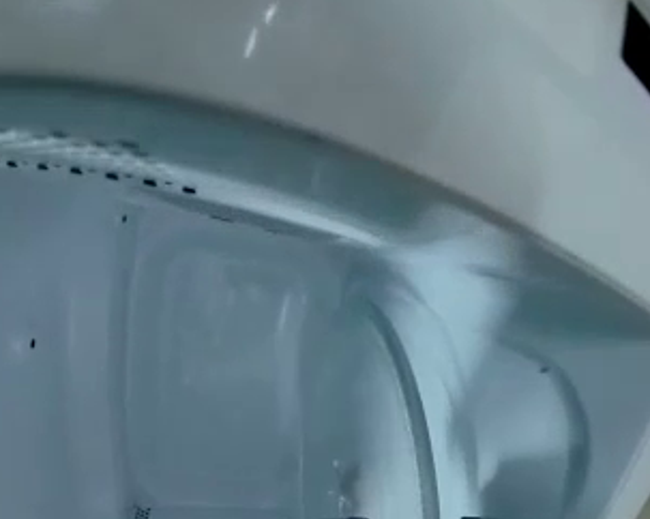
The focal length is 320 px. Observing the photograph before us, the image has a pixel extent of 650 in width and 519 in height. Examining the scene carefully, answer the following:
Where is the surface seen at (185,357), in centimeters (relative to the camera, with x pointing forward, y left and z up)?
(24.5, 11.1, -7.0)

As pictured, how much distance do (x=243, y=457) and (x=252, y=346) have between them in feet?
0.35

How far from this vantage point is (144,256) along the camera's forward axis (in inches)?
9.57

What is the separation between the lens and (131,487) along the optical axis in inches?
9.57

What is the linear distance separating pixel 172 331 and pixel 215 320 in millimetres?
34

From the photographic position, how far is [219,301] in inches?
9.80

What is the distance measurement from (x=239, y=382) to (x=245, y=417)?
32mm

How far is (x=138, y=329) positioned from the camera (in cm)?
24.1

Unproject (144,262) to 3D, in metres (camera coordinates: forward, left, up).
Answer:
(0.243, 0.134, 0.003)

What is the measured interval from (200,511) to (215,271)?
0.759 ft

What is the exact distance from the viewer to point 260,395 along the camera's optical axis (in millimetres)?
252

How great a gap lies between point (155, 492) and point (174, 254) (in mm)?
218

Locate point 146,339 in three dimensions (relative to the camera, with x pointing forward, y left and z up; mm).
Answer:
(241, 139, -54)

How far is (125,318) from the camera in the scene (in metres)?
0.24

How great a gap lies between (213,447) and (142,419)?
6.4 centimetres

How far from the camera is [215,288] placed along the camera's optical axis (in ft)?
0.82

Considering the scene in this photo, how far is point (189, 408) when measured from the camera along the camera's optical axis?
246mm

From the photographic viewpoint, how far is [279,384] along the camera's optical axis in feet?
0.82
